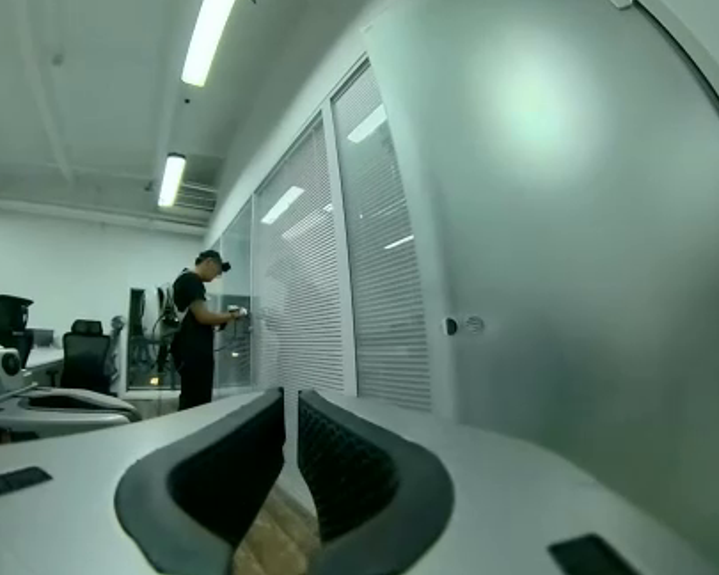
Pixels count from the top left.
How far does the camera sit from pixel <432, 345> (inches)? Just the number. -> 32.5
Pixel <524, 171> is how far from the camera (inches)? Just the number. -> 24.9
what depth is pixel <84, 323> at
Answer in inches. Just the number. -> 73.6
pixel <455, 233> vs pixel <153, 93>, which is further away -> pixel <153, 93>
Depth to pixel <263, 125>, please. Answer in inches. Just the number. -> 84.3
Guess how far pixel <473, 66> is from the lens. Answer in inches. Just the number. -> 27.5
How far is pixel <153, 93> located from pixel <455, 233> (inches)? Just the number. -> 130.0
